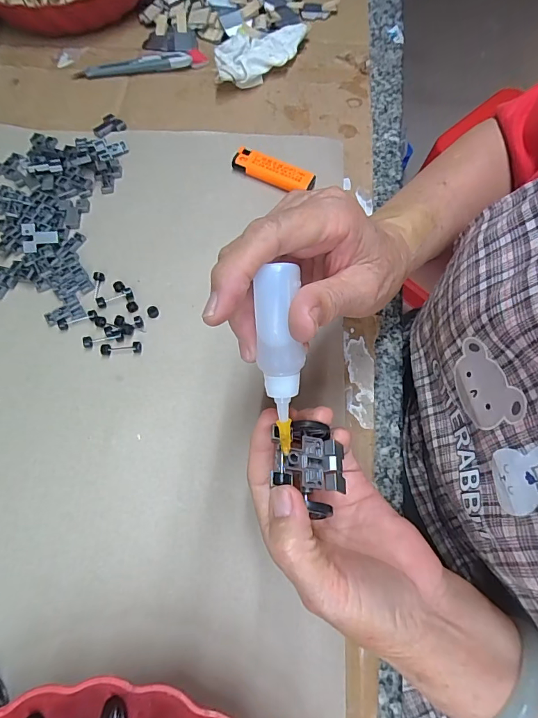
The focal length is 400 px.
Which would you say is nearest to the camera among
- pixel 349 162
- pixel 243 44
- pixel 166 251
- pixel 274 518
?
pixel 274 518

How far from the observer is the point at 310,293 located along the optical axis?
174mm

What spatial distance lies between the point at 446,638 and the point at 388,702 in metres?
0.08

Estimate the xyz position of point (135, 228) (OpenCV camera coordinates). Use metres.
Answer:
(-0.125, -0.122, 0.371)

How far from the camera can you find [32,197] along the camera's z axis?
0.38 m

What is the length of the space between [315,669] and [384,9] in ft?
2.34

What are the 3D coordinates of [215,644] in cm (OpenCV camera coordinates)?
(-3.3, 17.5, 24.2)

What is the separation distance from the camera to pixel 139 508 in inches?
10.79

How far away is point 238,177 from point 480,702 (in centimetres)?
41.5

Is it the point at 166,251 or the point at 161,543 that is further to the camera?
the point at 166,251

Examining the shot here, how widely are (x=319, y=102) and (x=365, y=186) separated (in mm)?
122

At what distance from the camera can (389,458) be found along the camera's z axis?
29.6 cm

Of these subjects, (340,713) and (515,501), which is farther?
(340,713)

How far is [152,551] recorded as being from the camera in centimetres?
26.3

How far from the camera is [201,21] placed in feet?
1.57

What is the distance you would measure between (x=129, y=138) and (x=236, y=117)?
0.11 m

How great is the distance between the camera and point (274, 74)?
440 mm

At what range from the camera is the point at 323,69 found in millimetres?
452

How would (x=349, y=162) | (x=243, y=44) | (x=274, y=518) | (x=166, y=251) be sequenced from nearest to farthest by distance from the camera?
(x=274, y=518)
(x=166, y=251)
(x=349, y=162)
(x=243, y=44)

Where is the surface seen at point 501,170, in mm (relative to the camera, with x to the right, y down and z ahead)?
(177, -143, 301)

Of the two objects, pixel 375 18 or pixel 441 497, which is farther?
pixel 375 18

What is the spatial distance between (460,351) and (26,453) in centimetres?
30.5

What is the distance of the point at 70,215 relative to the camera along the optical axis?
0.37 metres
